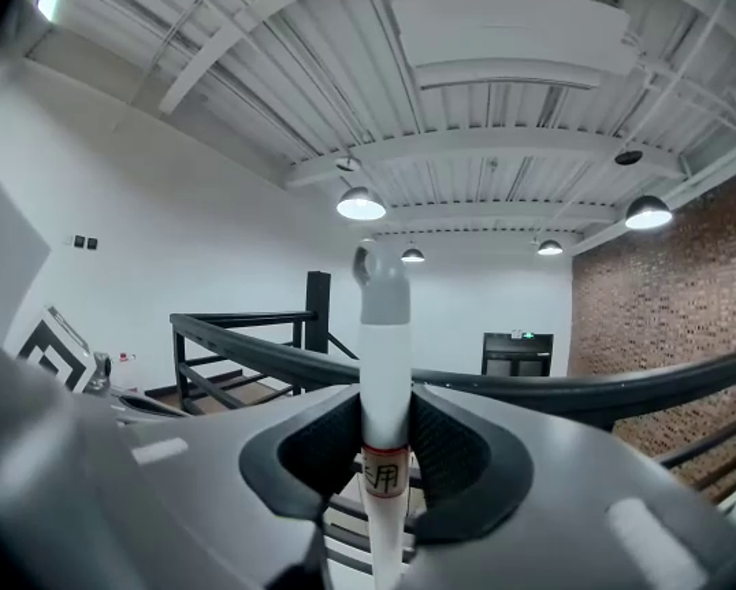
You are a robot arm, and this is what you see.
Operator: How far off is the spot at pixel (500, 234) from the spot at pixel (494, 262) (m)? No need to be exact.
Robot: 0.8
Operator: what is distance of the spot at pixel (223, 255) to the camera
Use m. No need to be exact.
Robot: 2.1
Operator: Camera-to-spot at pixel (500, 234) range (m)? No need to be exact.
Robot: 4.7
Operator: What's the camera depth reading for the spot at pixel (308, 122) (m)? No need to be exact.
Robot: 1.9
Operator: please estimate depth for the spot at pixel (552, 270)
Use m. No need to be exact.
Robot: 4.2
